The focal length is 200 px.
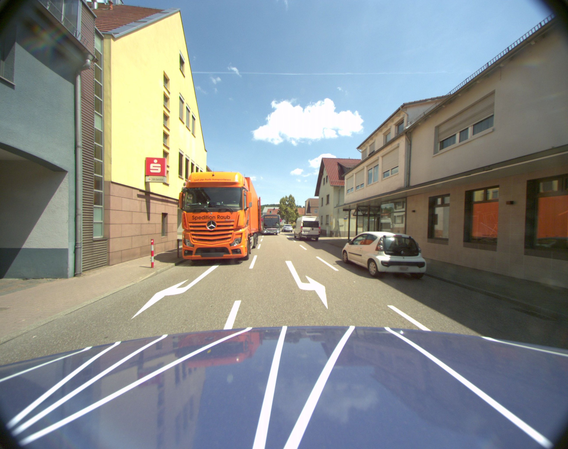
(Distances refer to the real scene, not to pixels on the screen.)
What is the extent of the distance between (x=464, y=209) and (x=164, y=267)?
11757 mm

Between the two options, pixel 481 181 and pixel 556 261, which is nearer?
pixel 556 261

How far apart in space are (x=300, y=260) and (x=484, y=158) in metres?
7.80

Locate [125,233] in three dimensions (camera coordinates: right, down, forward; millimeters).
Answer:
(-6216, 261, 7786)

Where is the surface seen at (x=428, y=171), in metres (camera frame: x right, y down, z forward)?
(6.90, -2.66, 9.56)

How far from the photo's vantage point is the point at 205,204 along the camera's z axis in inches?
348

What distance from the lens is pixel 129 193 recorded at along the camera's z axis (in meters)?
7.94

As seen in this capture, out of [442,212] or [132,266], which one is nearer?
[132,266]

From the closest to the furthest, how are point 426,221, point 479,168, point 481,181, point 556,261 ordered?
point 556,261 → point 481,181 → point 479,168 → point 426,221

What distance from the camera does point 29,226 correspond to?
17.4 feet

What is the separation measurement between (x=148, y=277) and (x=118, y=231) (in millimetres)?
2548

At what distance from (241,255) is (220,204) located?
3.31 m

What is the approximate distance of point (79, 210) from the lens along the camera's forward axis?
19.0 feet

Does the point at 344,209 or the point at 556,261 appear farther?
the point at 344,209

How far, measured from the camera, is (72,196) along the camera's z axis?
555 cm

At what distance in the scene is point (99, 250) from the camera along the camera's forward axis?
22.0 feet

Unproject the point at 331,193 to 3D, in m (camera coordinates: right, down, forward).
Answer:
(6.26, -4.59, 27.20)

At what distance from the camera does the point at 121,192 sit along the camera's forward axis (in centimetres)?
753

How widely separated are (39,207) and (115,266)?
2.79 m

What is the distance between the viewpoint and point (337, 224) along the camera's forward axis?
85.0ft

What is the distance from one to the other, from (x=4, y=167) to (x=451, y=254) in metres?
14.8

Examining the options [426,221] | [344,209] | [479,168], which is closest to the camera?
[479,168]

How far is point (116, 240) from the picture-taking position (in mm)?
7314
